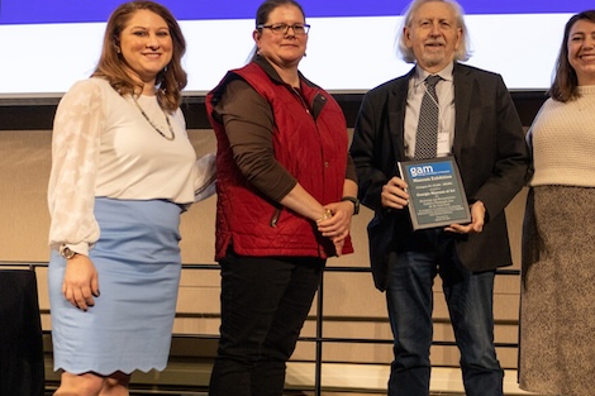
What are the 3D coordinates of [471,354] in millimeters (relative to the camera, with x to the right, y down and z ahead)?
(492, 444, 2630)

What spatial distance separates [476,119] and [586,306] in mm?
606

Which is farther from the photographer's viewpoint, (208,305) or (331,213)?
(208,305)

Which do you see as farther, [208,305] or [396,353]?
[208,305]

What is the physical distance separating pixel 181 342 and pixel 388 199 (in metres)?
2.65

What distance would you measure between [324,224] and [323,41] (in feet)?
7.59

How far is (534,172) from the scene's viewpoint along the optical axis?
267cm

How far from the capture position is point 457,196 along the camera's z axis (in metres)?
2.51

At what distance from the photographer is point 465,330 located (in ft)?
8.64

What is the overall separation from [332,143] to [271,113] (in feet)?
0.67

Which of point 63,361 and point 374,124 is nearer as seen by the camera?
point 63,361

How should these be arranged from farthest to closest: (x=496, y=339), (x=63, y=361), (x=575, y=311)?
(x=496, y=339) > (x=575, y=311) > (x=63, y=361)

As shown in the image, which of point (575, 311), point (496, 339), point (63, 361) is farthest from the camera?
point (496, 339)

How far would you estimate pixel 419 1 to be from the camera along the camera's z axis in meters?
2.72

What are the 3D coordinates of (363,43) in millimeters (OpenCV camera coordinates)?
(317, -733, 4484)

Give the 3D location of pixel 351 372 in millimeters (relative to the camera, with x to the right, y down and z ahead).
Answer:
(275, 893, 4786)

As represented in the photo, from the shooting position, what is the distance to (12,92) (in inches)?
191

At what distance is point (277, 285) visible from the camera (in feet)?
7.79

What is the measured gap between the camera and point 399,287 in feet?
8.88

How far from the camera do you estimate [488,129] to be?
8.77ft

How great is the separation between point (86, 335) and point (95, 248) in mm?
196

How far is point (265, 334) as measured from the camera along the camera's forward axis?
2389mm

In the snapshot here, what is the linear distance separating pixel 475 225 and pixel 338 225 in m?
0.41
